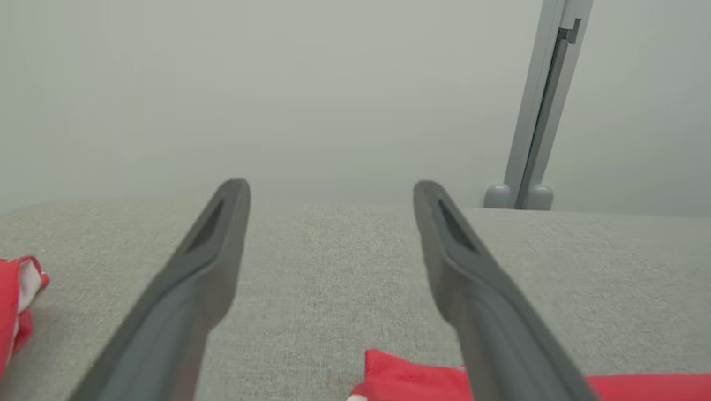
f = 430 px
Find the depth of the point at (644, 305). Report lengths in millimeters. 304 mm
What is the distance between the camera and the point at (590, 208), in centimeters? 73.6 cm
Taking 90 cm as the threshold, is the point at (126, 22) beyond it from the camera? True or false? false
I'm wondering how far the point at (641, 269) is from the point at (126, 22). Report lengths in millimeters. 677 mm
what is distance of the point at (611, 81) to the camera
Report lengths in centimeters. 62.0 cm
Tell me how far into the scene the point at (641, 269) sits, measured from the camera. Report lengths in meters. 0.339 m
